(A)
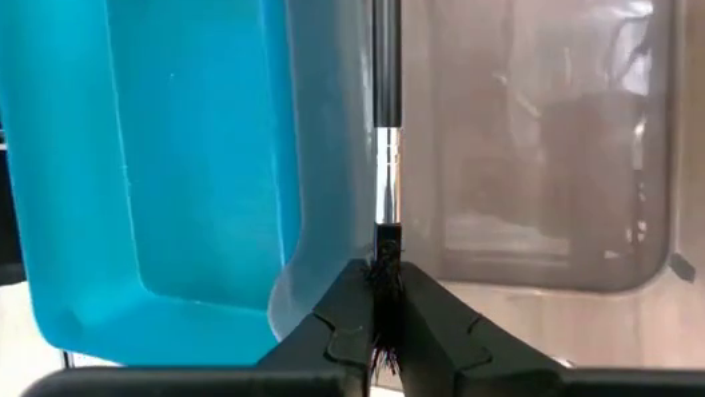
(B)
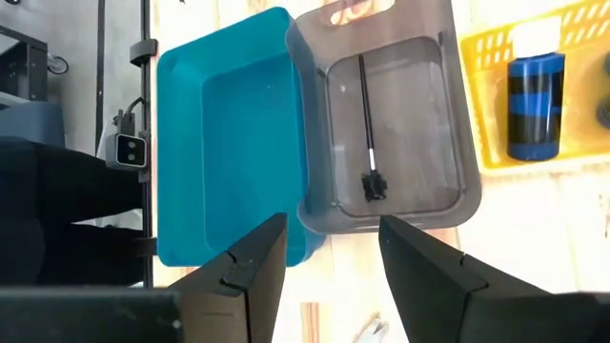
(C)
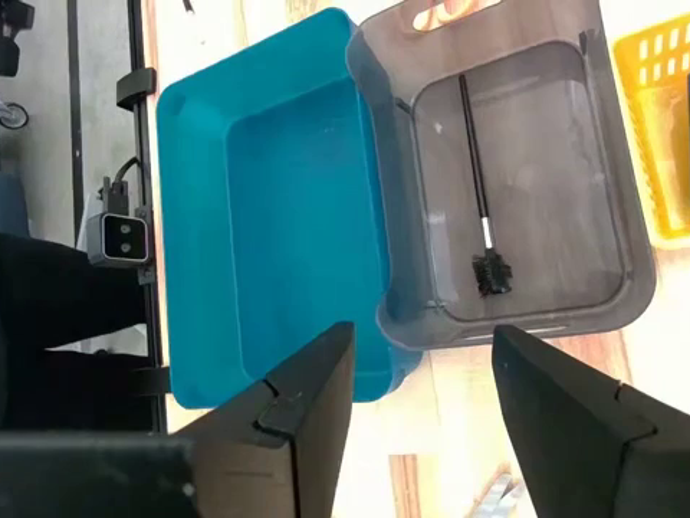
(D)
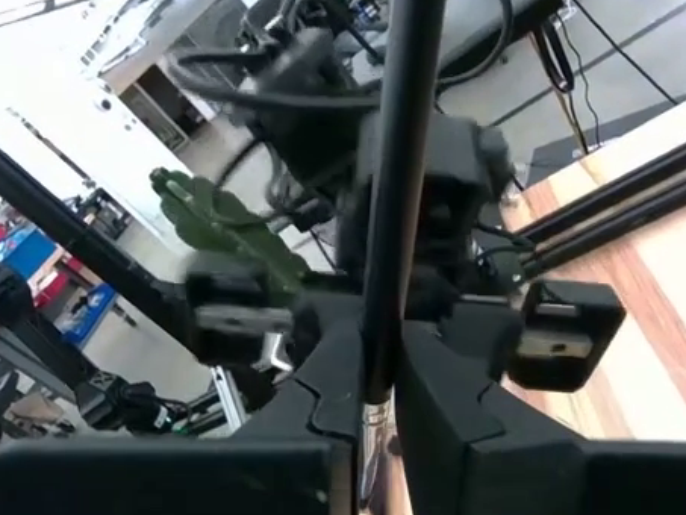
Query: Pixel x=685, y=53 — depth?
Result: Roughly 221.5 cm from the viewpoint.
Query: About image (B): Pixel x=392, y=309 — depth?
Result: The depth is 29.6 cm.
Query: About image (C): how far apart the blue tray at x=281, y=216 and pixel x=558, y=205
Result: Approximately 22.4 cm.
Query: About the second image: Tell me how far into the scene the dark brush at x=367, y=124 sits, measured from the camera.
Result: It's roughly 32.2 cm from the lens.
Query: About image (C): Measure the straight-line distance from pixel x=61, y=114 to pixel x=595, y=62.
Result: Around 253.2 cm, point to point.
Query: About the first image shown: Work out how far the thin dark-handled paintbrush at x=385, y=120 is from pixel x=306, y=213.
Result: ~8.6 cm
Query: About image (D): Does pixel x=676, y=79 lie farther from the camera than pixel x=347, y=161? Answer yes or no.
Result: yes
